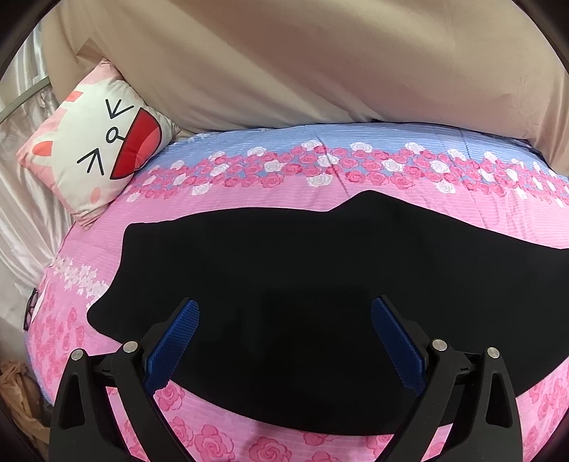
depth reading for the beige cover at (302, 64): 0.279 m.
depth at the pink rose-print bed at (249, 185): 0.324 m.
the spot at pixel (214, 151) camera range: 0.428 m.
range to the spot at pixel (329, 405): 0.126 m.
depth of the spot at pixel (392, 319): 0.088 m.
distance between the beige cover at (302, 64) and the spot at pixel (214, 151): 0.256 m.
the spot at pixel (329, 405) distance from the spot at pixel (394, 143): 0.403 m.
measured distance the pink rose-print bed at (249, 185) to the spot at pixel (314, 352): 0.253 m.
